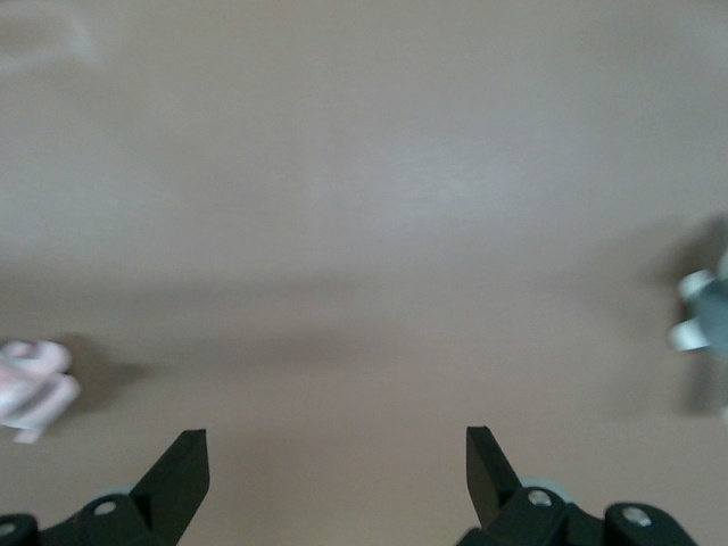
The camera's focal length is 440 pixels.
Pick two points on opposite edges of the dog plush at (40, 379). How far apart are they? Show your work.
True span ≈ 14.2 cm
Edge pixels: (40, 341), (40, 436)
Apparent span = 436 - 341 = 95 px
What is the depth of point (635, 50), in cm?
58.5
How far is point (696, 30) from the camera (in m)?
0.58
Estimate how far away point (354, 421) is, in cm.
65.2
